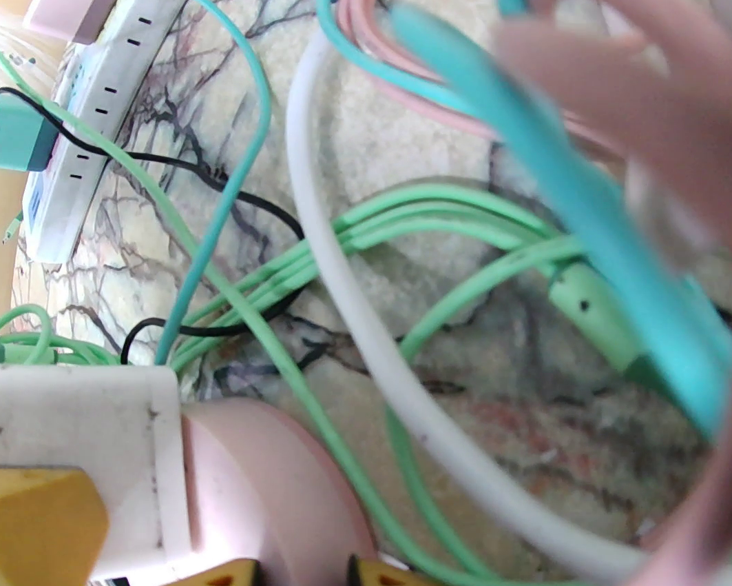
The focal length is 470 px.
Between the round pink socket near (265,478) and the spot at pixel (8,246), the more distant from the lens is the spot at pixel (8,246).
Going straight from the spot at pixel (338,60) to the round pink socket near (265,478) covers 11.3 cm.
The depth of the white power strip near (113,85) is 19.6 cm.
Relative to the camera, the spot at pixel (260,413) sits at a depth of 11.4 cm.
The spot at pixel (338,60) appears at a camera distance of 12.3 cm.
Relative to the spot at pixel (432,1), the spot at pixel (56,328) is further back by 16.1 cm.
Going straight from the white power strip near (113,85) to the spot at pixel (8,246) covers 39.5 cm.
